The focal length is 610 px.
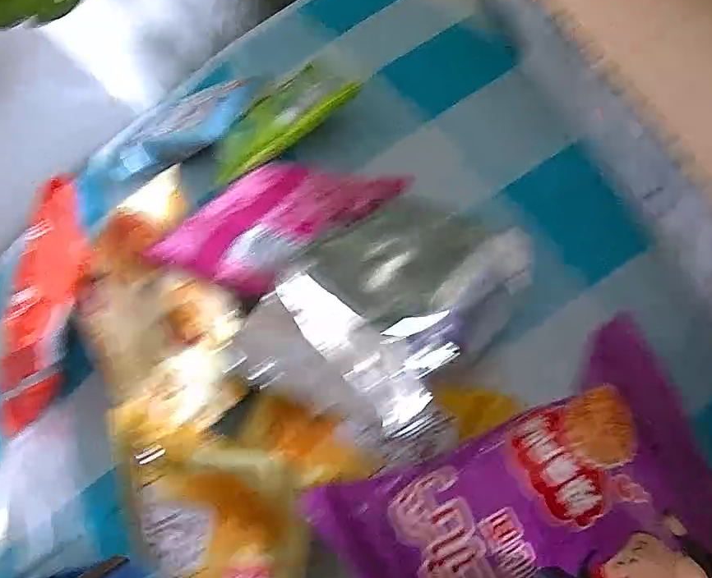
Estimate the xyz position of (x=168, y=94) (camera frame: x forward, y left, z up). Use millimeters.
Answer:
(388, 123, 136)

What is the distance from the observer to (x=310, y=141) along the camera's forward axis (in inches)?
11.63

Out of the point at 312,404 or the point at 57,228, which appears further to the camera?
the point at 57,228

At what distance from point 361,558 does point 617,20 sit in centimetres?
24.2

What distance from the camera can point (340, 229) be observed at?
0.218m

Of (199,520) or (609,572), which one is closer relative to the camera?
(609,572)

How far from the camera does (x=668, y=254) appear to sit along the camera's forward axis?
181 mm

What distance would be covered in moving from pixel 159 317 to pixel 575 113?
173 mm

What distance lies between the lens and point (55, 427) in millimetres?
281

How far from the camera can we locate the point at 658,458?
5.58 inches

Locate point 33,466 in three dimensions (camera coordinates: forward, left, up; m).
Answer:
(0.276, 0.168, -0.086)

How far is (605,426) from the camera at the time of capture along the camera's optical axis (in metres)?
0.148

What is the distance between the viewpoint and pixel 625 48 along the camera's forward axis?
0.228 metres

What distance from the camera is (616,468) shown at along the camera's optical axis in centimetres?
14.2

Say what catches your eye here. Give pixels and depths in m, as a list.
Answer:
- purple packet (534,525): 0.142 m

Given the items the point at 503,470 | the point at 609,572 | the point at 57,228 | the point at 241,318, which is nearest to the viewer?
the point at 609,572

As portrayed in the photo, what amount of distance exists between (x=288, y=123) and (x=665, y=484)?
20.0 centimetres

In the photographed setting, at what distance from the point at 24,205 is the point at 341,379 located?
0.396 meters
